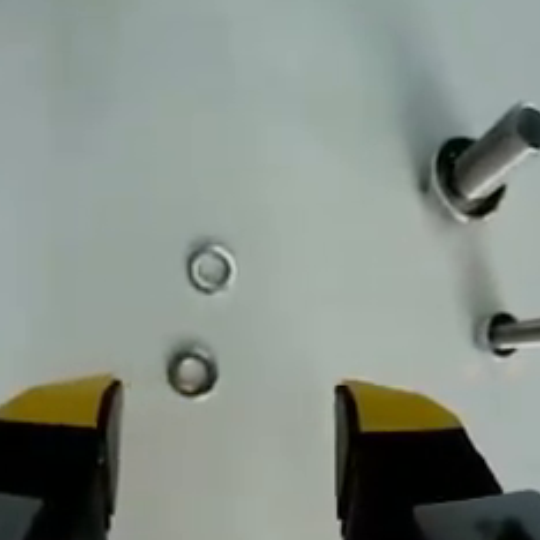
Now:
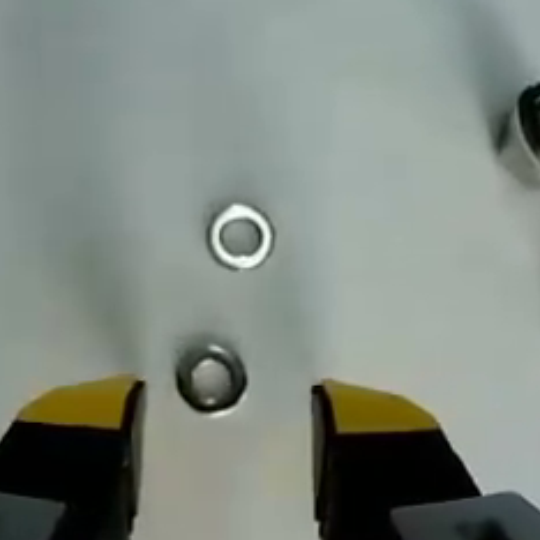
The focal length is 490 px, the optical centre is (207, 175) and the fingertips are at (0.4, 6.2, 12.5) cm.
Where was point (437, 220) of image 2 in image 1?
[367, 253]
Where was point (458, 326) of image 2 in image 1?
[384, 336]
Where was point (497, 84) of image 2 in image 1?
[423, 137]
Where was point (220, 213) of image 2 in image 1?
[196, 249]
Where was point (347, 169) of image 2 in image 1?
[294, 214]
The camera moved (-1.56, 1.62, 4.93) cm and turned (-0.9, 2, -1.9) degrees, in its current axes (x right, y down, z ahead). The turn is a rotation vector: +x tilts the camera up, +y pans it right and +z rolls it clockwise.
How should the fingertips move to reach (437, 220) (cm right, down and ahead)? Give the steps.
Same point in image 1: (367, 253)
Lens distortion: too large to triangulate
Depth ≈ 14.3 cm
Right of the camera ≈ 7.3 cm
Down from the camera ≈ 1.4 cm
Offset = (right, down, depth) − fingertips = (7.3, 1.4, 14.3) − (0.4, 6.2, 12.5) = (6.9, -4.8, 1.8) cm
Would closing now pinch that exact spot? no
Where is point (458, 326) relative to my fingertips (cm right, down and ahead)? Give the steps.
Same point in image 1: (384, 336)
Lens distortion: too large to triangulate
Depth ≈ 13.1 cm
Right of the camera ≈ 7.7 cm
Down from the camera ≈ 4.6 cm
Offset = (right, down, depth) − fingertips = (7.7, 4.6, 13.1) − (0.4, 6.2, 12.5) = (7.3, -1.6, 0.6) cm
Would closing now pinch that exact spot? no
